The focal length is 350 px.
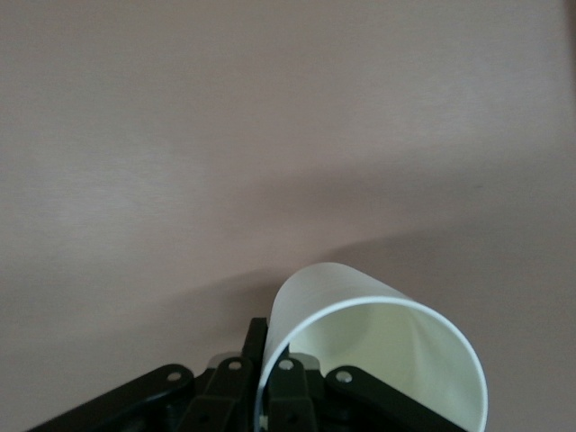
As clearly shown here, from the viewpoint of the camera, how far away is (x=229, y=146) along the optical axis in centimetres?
22.7

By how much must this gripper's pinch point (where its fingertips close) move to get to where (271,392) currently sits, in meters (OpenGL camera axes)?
(0.004, 0.010, 0.060)

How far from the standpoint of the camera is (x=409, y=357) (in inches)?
6.83

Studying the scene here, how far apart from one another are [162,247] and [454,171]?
205 mm

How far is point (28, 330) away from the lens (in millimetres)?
223

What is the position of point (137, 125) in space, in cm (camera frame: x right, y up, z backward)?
(-9.7, 6.0, -22.0)

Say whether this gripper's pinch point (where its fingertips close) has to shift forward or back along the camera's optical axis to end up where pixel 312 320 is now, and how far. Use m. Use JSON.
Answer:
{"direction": "back", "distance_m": 0.051}

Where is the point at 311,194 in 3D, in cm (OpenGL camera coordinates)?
(1.4, 1.7, -23.4)

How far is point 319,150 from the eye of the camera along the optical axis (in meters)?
0.23

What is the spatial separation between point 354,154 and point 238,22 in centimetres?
11.2

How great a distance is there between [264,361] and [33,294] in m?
0.18

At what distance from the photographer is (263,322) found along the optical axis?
0.518 ft

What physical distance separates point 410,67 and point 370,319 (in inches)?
6.62

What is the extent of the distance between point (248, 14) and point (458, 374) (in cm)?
23.0

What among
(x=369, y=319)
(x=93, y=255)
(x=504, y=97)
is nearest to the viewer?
(x=369, y=319)

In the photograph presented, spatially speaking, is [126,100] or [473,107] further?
[473,107]

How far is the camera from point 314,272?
0.20 metres

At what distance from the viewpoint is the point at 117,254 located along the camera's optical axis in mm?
225

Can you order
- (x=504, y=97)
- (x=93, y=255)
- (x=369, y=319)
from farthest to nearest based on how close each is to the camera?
(x=504, y=97) > (x=93, y=255) > (x=369, y=319)

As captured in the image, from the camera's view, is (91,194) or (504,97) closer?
(91,194)

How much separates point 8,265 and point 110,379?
9.7 cm

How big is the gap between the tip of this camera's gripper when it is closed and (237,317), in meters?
0.07

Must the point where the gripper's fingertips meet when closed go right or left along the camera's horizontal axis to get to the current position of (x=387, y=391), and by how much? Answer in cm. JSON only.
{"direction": "right", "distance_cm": 3.9}

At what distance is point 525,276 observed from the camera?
0.26 meters

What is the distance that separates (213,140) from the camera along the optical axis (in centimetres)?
22.5

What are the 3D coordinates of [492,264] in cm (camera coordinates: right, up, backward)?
(14.6, -3.2, -25.1)
